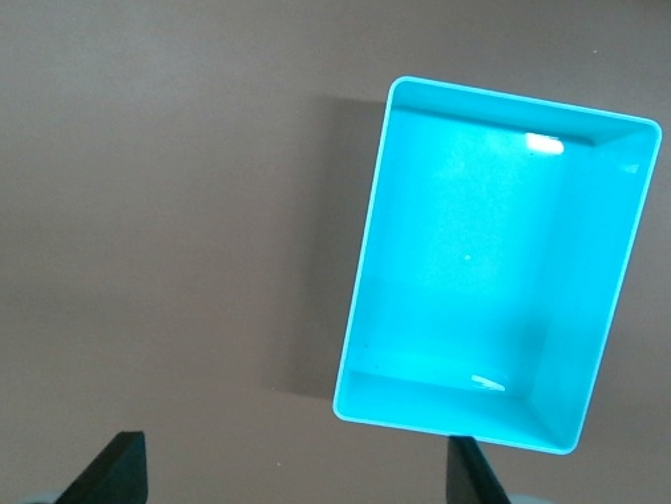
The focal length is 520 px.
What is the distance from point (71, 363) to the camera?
0.59 metres

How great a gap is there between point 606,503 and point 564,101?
47.5 cm

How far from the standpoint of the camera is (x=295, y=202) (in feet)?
1.84

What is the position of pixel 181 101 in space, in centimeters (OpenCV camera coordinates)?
(-16.3, -15.9, 54.4)

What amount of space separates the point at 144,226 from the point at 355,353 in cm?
27.5

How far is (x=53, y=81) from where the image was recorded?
0.54 meters

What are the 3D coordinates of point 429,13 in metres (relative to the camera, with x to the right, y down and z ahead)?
(0.096, -0.243, 0.527)

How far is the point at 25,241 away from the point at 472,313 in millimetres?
506

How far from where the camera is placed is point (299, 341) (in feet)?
1.92

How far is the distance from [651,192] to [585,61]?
0.516 ft

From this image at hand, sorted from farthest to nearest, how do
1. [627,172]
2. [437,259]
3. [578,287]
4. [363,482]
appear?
[363,482]
[437,259]
[578,287]
[627,172]

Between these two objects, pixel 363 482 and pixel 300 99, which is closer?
pixel 300 99

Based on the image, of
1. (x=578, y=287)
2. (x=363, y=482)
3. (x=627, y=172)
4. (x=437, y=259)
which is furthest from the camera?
(x=363, y=482)

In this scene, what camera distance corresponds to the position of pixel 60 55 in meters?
0.54

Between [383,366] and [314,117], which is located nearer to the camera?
[314,117]

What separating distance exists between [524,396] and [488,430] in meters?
0.11

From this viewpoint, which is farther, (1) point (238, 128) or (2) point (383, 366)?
(2) point (383, 366)

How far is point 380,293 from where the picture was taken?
0.57m

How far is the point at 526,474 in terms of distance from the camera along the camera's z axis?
1.990 ft

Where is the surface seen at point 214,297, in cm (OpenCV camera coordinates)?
(-13.6, 5.1, 57.8)

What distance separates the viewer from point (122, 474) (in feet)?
0.43

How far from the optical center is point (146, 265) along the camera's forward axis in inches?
22.55

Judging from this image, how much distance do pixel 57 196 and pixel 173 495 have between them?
37.8 centimetres
